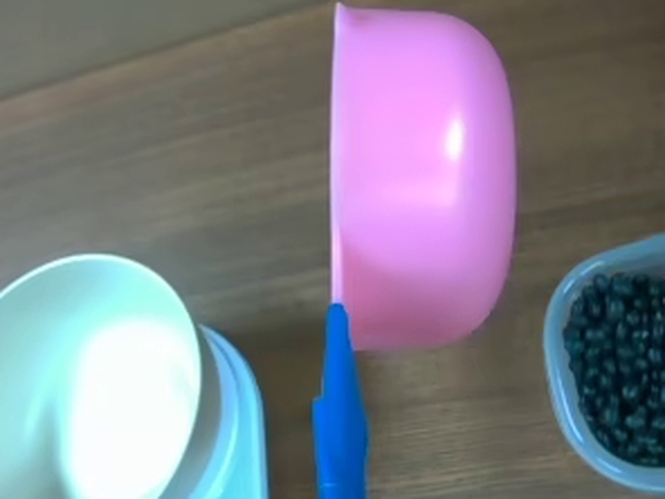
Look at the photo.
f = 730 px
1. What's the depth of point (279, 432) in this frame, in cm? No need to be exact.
About 45 centimeters from the camera.
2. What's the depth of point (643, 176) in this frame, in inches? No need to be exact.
I'd estimate 17 inches.
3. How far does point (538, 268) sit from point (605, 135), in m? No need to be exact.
Somewhere around 0.10 meters.
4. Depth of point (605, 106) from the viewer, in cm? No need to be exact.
It's 47 centimeters away.
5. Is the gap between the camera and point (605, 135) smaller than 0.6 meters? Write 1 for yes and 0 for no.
1
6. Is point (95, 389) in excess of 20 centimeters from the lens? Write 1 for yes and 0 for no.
1
